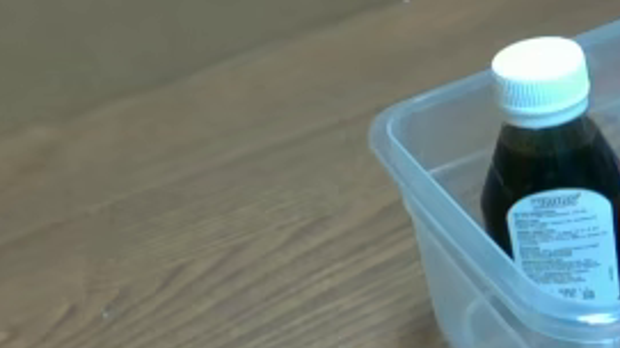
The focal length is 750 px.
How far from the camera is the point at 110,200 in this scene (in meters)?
0.469

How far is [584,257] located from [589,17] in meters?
0.297

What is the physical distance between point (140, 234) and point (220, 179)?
0.062 m

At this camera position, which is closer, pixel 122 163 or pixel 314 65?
pixel 122 163

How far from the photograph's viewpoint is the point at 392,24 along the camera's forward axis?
23.32 inches

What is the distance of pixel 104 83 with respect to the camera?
59.1 cm

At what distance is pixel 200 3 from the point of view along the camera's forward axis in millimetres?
585

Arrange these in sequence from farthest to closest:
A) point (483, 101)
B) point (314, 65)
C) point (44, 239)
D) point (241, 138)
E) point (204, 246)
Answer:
point (314, 65)
point (241, 138)
point (44, 239)
point (204, 246)
point (483, 101)

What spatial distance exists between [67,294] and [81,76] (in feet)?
0.789

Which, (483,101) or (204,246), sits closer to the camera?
(483,101)

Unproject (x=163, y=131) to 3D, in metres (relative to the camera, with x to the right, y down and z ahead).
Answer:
(-0.107, -0.031, 0.530)

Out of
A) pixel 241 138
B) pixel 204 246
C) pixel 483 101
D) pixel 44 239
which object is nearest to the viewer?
pixel 483 101

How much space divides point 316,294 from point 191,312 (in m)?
0.063

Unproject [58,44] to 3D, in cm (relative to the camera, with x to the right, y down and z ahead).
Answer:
(-19.9, -10.2, 56.4)

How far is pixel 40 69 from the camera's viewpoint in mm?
568

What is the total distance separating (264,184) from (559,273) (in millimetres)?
204

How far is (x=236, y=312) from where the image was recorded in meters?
0.360

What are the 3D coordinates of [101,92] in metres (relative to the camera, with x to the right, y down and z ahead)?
(-0.172, -0.067, 0.594)

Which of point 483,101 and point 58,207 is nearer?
point 483,101

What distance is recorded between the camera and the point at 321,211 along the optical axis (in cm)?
41.2

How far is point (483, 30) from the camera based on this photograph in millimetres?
550

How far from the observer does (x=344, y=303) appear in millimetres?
352

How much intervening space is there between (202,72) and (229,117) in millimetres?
92
